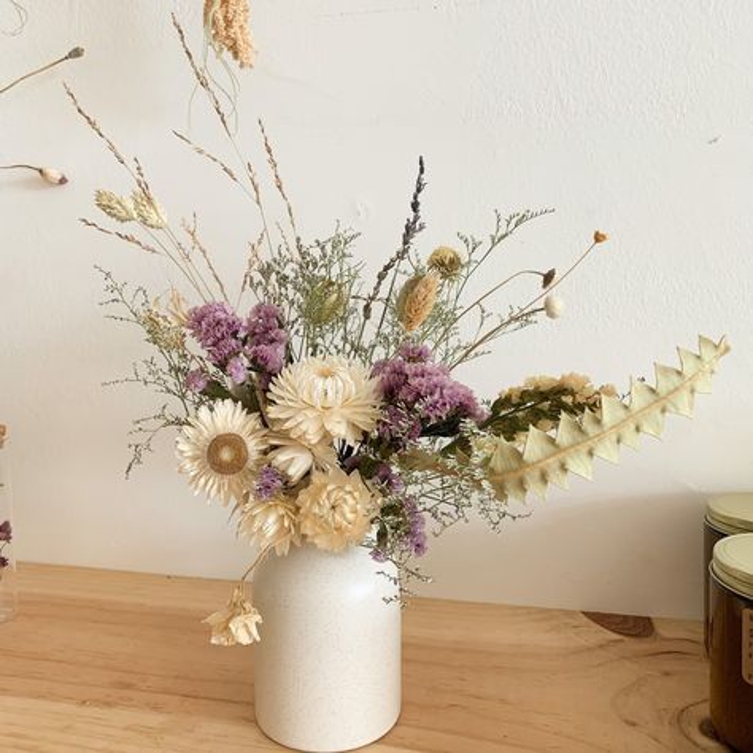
Check whether the width of the cream paper flower at (323,401) is under 1 inch.
no

What would the purple dried flower at (266,339) measure tip to tip (inches)?
about 1.4 inches

The small dried bud at (417,301): how long (inches)?
about 1.1 inches

So how far is the purple flower cluster at (420,394) from the small dried bud at (417,301) (inches)?
about 1.9 inches

